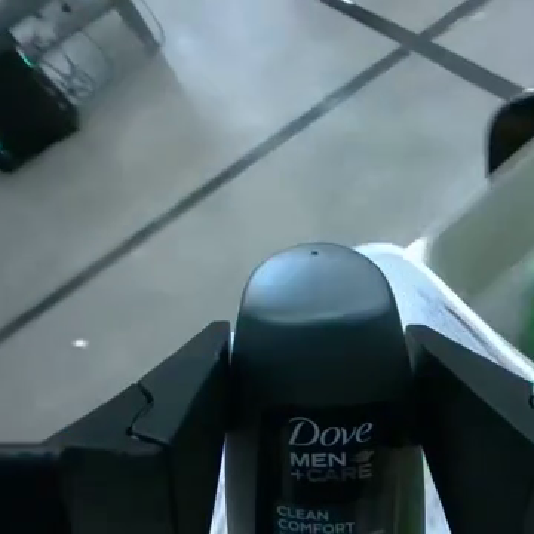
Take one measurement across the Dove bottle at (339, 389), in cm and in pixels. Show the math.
Real size ≈ 3.3 cm
Edge pixels: (233, 389), (411, 389)
Size in the image = 411 - 233 = 178 px
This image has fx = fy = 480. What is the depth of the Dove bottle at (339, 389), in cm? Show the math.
Depth = focal length * real size / size in the image = 480 * 3.3 / 178 = 8.9 cm
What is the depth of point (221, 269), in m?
1.600
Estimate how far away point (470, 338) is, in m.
0.201
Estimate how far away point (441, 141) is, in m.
1.542
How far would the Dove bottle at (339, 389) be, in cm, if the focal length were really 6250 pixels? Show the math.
Depth = focal length * real size / size in the image = 6250 * 3.3 / 178 = 115.9 cm
